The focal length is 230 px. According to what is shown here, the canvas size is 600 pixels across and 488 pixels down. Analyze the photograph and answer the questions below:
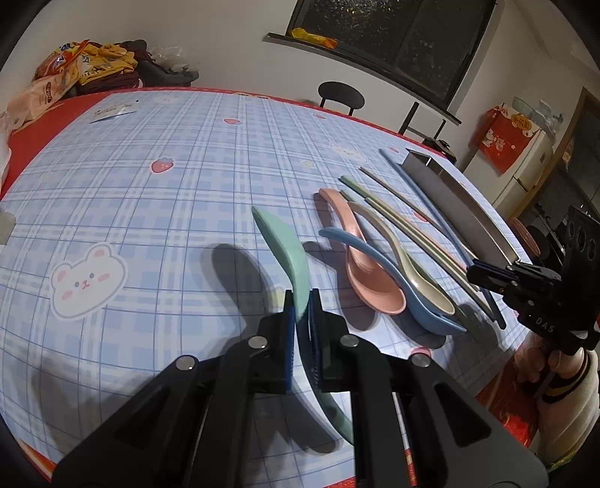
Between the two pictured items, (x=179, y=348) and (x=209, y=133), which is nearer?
(x=179, y=348)

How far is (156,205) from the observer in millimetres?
161

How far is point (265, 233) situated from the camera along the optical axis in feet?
0.41

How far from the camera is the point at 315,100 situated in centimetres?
114.8

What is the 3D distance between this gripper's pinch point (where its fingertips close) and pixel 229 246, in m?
0.07

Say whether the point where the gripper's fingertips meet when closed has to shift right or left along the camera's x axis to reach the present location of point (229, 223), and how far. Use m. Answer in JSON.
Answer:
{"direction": "left", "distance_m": 0.054}

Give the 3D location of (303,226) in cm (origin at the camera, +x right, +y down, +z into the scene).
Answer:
(0.3, -1.3, 19.8)

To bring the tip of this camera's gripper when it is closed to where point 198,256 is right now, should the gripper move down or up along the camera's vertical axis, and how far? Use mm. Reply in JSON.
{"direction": "up", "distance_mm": 24}

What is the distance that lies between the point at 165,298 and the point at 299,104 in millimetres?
529

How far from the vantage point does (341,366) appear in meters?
0.07

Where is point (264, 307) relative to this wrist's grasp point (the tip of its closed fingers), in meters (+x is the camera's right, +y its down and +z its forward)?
(-0.021, 0.006, 0.007)

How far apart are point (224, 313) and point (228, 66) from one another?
123.7cm

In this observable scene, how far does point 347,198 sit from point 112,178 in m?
0.25

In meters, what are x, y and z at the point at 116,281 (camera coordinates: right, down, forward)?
(-0.117, 0.026, 0.111)

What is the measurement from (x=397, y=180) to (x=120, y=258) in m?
0.37

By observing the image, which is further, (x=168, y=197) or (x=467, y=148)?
(x=467, y=148)

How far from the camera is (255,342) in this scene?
3.05 inches

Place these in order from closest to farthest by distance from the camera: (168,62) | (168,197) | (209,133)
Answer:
(168,197) → (209,133) → (168,62)

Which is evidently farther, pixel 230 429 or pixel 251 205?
pixel 251 205

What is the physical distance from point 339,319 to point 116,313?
125 millimetres

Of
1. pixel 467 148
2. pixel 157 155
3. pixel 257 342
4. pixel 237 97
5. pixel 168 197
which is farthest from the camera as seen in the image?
pixel 467 148

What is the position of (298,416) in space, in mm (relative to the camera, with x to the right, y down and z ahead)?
(-1, 94, 97)

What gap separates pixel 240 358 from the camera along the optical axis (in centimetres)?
6.9

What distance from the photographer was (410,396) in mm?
56

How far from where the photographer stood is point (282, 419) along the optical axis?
94 millimetres

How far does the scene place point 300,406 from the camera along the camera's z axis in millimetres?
102

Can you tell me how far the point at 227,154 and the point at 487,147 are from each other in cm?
207.9
